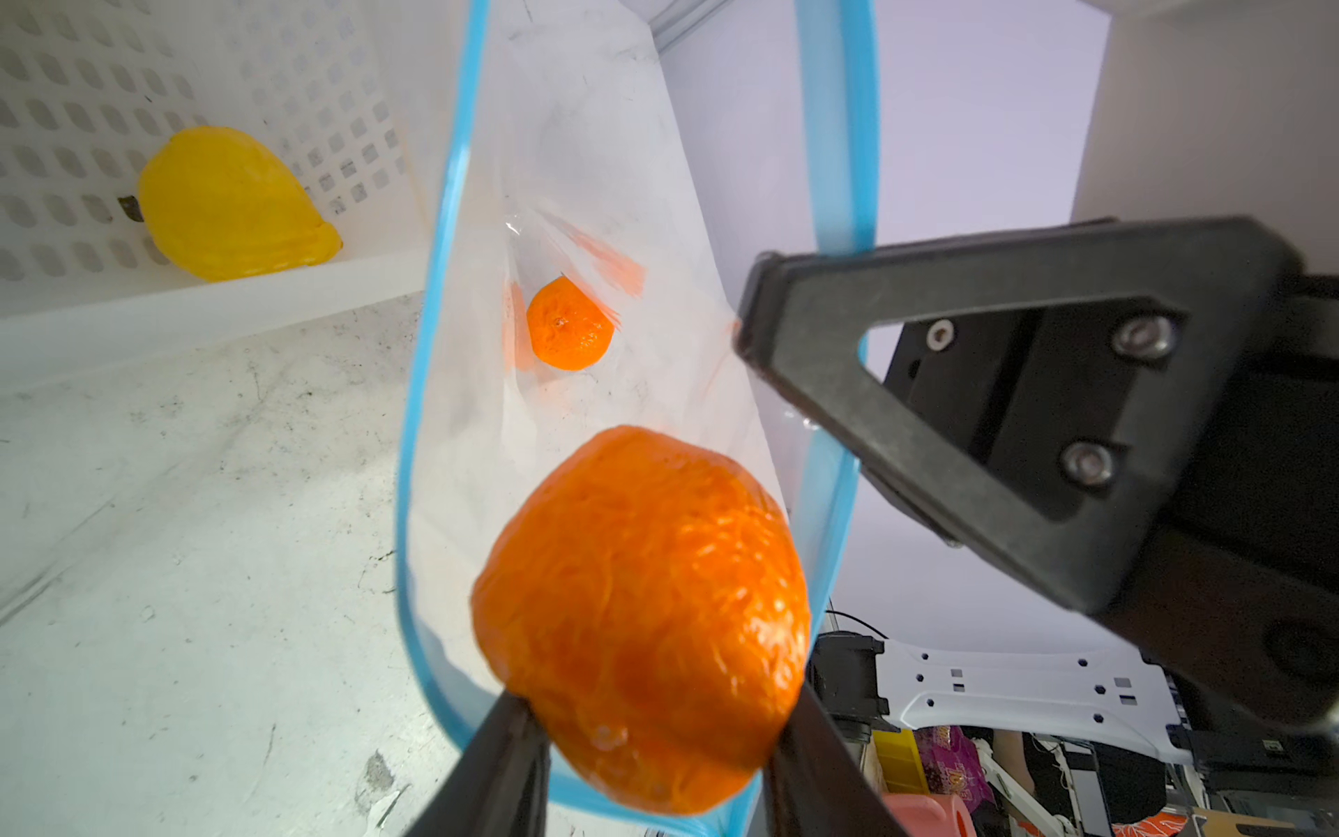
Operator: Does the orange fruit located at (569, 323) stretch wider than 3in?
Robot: Nope.
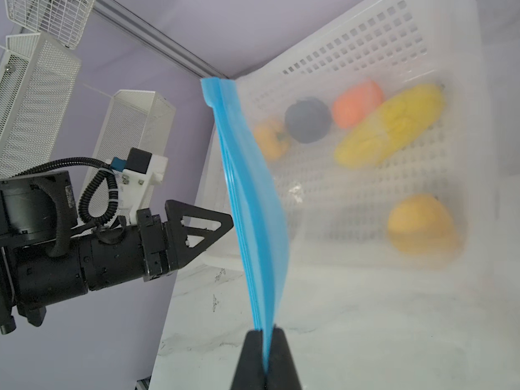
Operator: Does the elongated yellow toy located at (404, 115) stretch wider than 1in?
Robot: Yep.
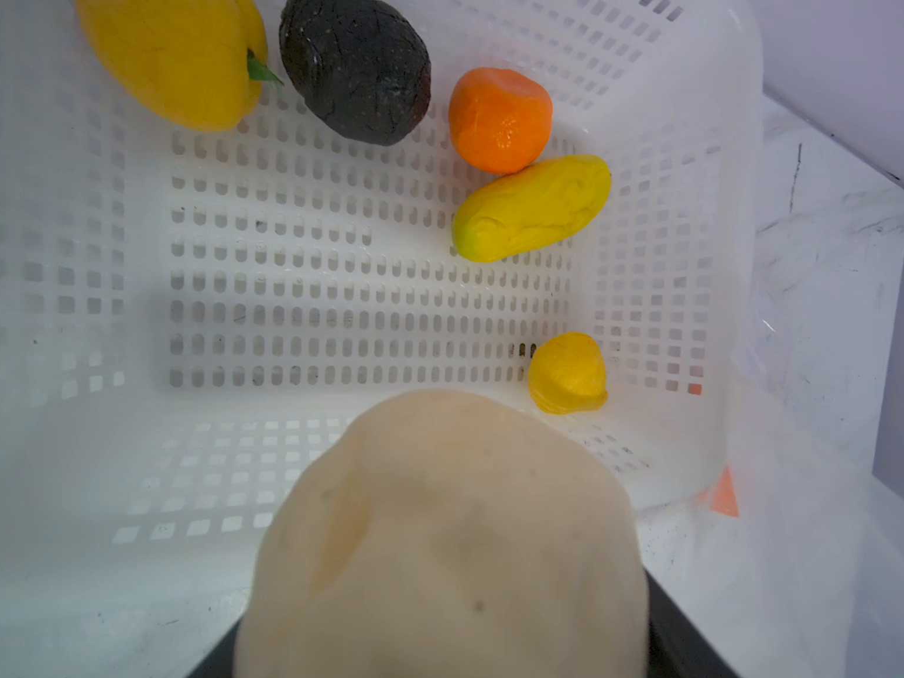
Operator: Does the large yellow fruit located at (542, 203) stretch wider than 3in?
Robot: Nope.
